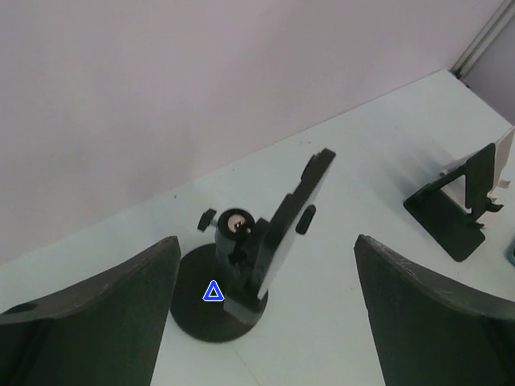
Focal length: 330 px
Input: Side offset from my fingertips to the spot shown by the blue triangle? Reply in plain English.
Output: Something like 62 mm to the left.
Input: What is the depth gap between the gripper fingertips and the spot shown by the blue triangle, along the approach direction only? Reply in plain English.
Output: 72 mm or so.
